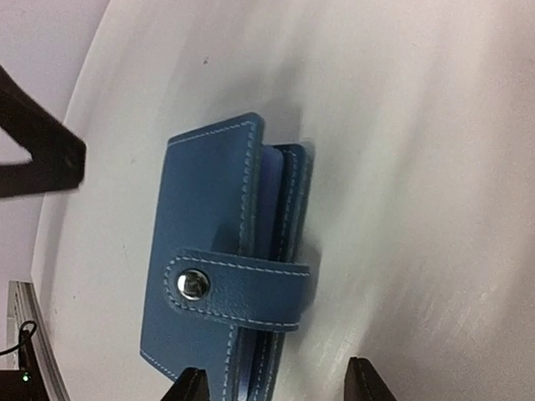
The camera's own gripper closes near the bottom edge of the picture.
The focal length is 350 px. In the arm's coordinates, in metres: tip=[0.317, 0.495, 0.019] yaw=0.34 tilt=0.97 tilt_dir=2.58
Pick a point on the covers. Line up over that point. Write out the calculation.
Covers: pixel (275, 215)
Going straight down, the gripper lands at: (310, 370)
Offset right in the picture ≈ -0.007 m
Offset up in the picture ≈ 0.055 m
Picture right, in the arm's axes = (cos(yaw), sin(yaw)) = (cos(0.34), sin(0.34)) = (0.943, 0.333)
Picture up, in the arm's axes = (-sin(yaw), cos(yaw)) = (-0.333, 0.943)
Move = offset right · picture right + offset up · picture up = -0.007 · (0.943, 0.333) + 0.055 · (-0.333, 0.943) = (-0.025, 0.050) m
Target = tip + move = (0.317, 0.495) + (-0.025, 0.050) = (0.292, 0.545) m
Length of the move = √((-0.025)² + 0.050²) = 0.056 m
Lined up before moving (within 0.02 m)? 0.056 ≥ 0.02, so no
